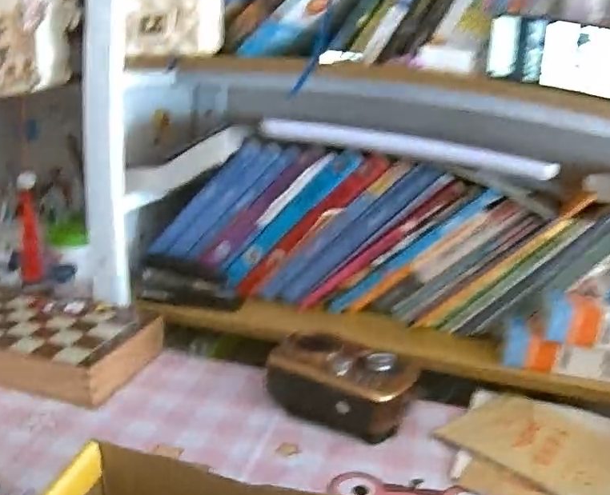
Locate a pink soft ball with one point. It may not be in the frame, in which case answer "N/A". N/A
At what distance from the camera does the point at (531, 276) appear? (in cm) roughly 62.6 cm
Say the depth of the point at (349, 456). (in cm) roughly 50.0 cm
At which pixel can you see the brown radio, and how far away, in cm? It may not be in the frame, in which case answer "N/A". (340, 388), 51.8 cm
